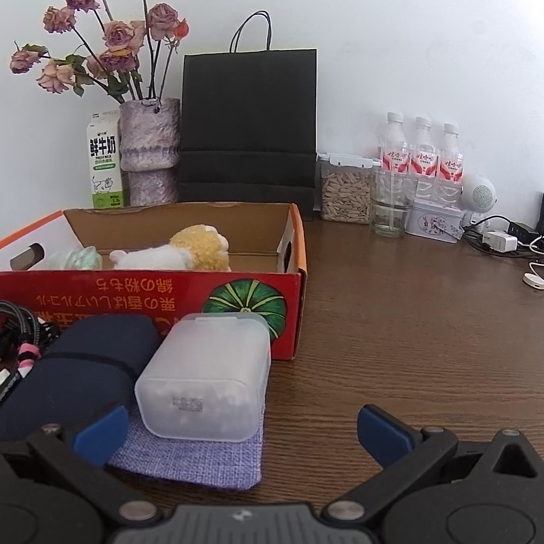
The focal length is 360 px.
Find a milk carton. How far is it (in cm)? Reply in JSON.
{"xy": [104, 125], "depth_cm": 62.1}
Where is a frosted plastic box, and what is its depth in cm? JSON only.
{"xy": [201, 387], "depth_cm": 17.1}
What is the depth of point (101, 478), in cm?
6.5
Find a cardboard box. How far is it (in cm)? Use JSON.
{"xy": [265, 282], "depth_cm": 23.1}
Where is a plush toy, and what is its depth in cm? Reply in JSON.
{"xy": [196, 248], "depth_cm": 32.7}
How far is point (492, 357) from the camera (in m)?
0.260
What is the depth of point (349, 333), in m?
0.297
